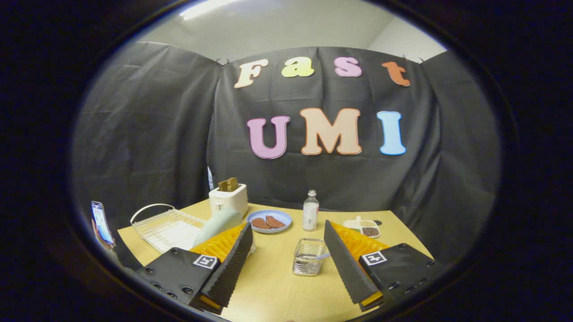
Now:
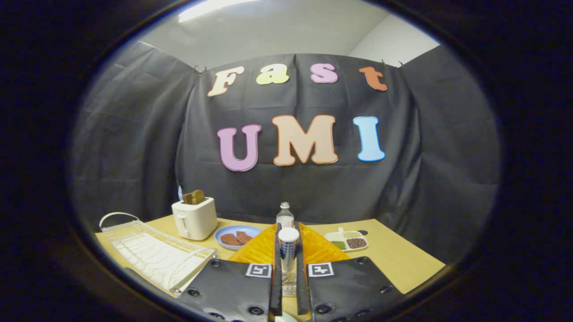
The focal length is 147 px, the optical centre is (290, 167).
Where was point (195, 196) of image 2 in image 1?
[230, 183]
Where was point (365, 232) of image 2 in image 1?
[379, 223]
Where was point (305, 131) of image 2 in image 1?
[331, 123]
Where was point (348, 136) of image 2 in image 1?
[372, 130]
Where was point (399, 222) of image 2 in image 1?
[413, 216]
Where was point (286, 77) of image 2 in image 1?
[311, 70]
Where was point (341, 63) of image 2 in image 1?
[364, 57]
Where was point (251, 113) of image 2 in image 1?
[279, 104]
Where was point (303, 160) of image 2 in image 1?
[329, 150]
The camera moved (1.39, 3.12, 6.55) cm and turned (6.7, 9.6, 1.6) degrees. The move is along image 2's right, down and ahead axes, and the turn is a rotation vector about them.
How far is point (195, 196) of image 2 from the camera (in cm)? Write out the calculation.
In image 1: (230, 183)
Lens distortion: too large to triangulate
Depth ≈ 51.1 cm
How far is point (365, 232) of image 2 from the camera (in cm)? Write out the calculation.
In image 1: (379, 223)
Lens distortion: too large to triangulate
Depth ≈ 52.2 cm
